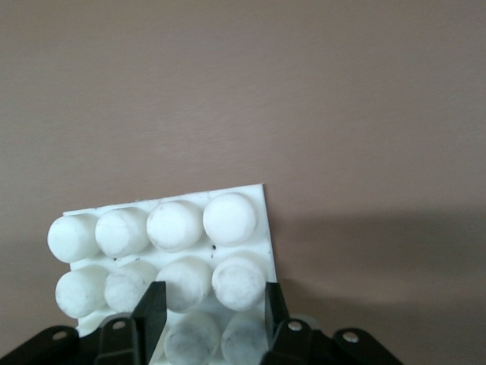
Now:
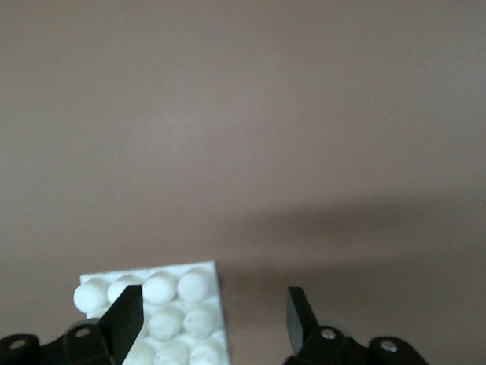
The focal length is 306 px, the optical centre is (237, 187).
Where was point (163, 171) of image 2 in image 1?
out of view
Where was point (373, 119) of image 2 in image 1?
[153, 140]
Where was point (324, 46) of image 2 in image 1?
[101, 41]
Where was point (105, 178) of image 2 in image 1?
out of view
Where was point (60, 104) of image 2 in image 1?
out of view
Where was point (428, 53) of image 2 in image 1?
[226, 52]
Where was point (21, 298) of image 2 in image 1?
out of view
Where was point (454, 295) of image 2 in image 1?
out of view
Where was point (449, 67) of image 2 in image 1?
[252, 72]
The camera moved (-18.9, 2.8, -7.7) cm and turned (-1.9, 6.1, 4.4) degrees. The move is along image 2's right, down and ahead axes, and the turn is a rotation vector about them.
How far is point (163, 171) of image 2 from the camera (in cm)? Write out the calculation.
Match in image 1: out of view, so can't triangulate
Estimated depth ≈ 27.8 cm
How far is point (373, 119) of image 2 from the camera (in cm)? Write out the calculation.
Match in image 1: (153, 140)
Lens distortion: small
With the camera's turn undone = (153, 140) rotated by (1.9, -6.1, -4.4) degrees = (112, 136)
Disparity in x = 112 − 373 = -261 px
Pixels from centre = 112 − 237 = -125 px
Depth = (focal length × move right − pixels from centre × move ahead) / disparity = (306 × (-18.9) − (-125) × (-7.7)) / (-261) = (-5783.4 − 962.5) / (-261) = -6745.9 / (-261) = 25.8 cm
